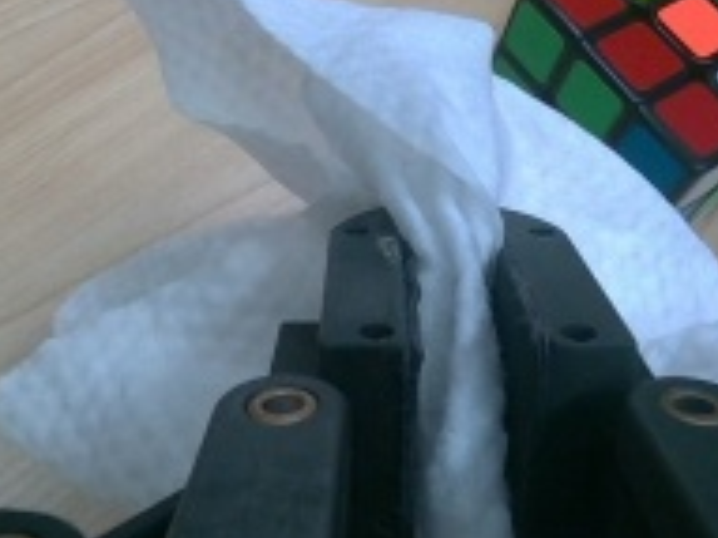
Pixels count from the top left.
**Question:** The spot at pixel (671, 483) is how far from the camera? Measure in millimetres. A rough figure will do.
**Answer:** 62mm

**Question:** Quick sanity check: the spot at pixel (471, 344) more than 200mm out from the camera? (yes/no)
**Answer:** no

**Question:** How far back from the lens is the spot at pixel (389, 483)? Measure in millimetres. A rough figure will do.
**Answer:** 82mm

**Question:** Which of the spot at pixel (716, 152) and the spot at pixel (546, 460) is at the greater distance from the camera?
**Answer:** the spot at pixel (716, 152)

**Question:** Please tell me the depth of the spot at pixel (306, 107) as seen from the camera. Measure in millimetres. A rough figure will do.
**Answer:** 111mm

**Question:** How far off is the spot at pixel (347, 314) from whoever took this picture? Measure in millimetres. A rough figure will do.
**Answer:** 84mm

